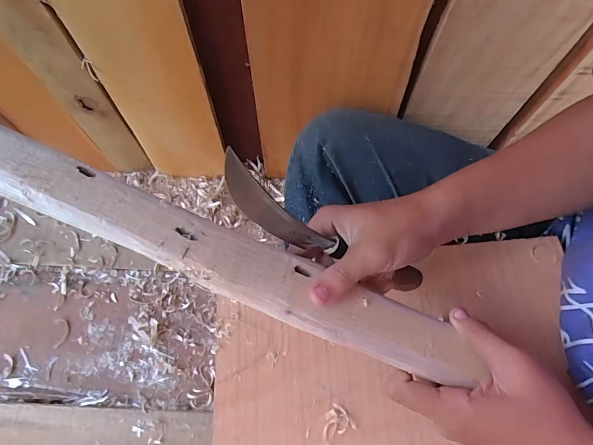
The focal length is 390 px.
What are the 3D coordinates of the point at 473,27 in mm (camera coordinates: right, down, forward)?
(159, -175, 350)

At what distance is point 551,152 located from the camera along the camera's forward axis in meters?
0.30

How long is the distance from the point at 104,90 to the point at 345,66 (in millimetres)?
271

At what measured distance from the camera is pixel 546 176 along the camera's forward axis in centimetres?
29.7

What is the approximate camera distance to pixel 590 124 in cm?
30.9

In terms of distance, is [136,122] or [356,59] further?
[136,122]

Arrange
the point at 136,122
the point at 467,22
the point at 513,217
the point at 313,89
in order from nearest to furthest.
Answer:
the point at 513,217 < the point at 467,22 < the point at 313,89 < the point at 136,122

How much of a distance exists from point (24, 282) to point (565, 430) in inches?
25.56

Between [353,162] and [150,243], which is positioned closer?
[150,243]

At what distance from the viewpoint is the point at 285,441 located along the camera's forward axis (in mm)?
331

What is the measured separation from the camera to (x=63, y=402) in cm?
51.4

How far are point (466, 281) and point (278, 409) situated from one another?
206 mm

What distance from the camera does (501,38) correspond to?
0.36m

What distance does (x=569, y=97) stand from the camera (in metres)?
0.44

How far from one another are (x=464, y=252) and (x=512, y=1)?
8.60 inches

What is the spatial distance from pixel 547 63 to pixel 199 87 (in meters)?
0.36

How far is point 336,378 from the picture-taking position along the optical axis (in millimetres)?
343

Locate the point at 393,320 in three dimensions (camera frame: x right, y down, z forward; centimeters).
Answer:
(6.9, 6.9, 27.8)

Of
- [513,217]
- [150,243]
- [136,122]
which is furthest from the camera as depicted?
[136,122]

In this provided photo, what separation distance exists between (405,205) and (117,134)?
0.41 metres

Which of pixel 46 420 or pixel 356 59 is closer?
pixel 356 59

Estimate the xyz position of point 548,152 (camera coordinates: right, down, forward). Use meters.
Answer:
(0.193, -0.053, 0.300)

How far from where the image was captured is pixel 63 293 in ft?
1.83
